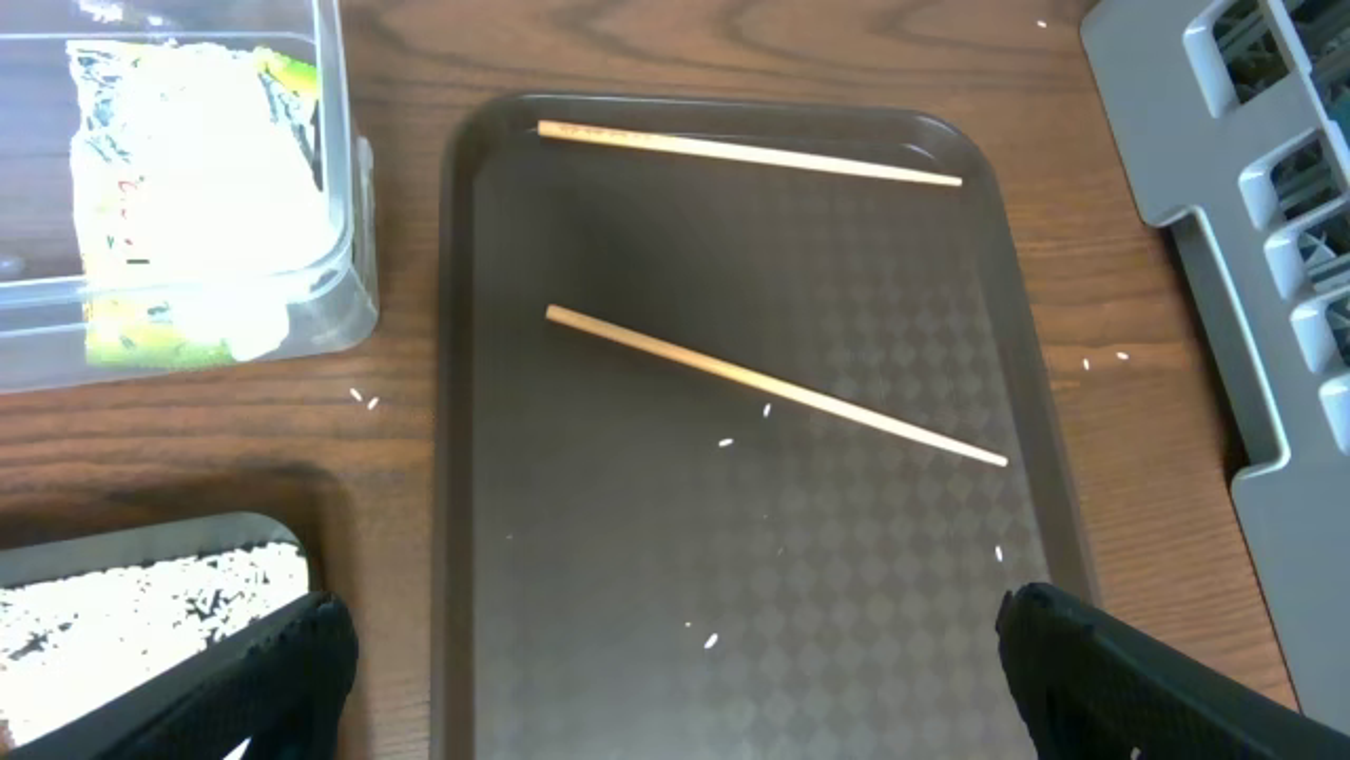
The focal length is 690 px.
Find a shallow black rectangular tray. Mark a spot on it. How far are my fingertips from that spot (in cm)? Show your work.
Where the fingertips would meet: at (673, 624), depth: about 9.5 cm
Shallow black rectangular tray: at (720, 600), depth: about 30.5 cm
Ahead = object depth - fingertip depth = 30.5 - 9.5 = 21.0 cm
Right of the fingertips: about 1.9 cm
Down from the fingertips: about 6.4 cm
Straight-line distance = sqrt(ahead^2 + right^2 + down^2) = sqrt(21.0^2 + 1.9^2 + 6.4^2) = 22.0 cm
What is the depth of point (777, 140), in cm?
38.8
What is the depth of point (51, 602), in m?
0.26
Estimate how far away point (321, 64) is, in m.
0.24
